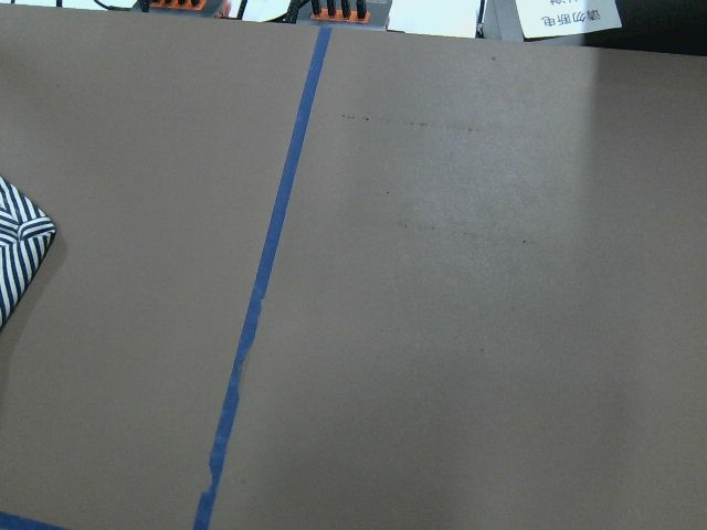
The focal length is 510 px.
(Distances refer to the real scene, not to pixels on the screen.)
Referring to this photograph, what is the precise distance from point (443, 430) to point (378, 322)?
80 millimetres

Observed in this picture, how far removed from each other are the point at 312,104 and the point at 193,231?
0.133 metres

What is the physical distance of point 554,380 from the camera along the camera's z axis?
0.323 meters

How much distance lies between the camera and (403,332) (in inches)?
13.47

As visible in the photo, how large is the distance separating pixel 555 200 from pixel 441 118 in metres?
0.102

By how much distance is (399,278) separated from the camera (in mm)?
352

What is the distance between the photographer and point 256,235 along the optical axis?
14.69 inches

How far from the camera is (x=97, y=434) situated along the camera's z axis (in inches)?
13.65

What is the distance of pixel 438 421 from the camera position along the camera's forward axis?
0.325 meters

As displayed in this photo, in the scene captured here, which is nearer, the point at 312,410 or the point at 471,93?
the point at 312,410

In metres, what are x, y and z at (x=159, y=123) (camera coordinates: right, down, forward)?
(-0.156, -0.112, 0.409)

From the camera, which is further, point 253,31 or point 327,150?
point 253,31

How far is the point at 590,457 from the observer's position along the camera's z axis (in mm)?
309

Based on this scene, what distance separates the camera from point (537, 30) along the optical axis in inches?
16.81

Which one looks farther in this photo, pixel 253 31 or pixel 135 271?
pixel 253 31

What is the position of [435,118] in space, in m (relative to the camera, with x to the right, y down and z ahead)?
(0.060, -0.108, 0.382)

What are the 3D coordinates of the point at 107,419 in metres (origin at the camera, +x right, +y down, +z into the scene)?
(-0.169, 0.107, 0.349)

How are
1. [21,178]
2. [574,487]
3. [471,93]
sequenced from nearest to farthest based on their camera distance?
[574,487] → [471,93] → [21,178]

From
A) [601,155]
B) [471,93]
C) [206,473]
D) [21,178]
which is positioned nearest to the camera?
[206,473]

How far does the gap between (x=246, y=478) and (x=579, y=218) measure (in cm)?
28.1

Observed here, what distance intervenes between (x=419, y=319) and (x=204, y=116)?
233 millimetres

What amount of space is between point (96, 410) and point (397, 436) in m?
0.207

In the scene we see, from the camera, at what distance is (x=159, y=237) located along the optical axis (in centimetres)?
38.2
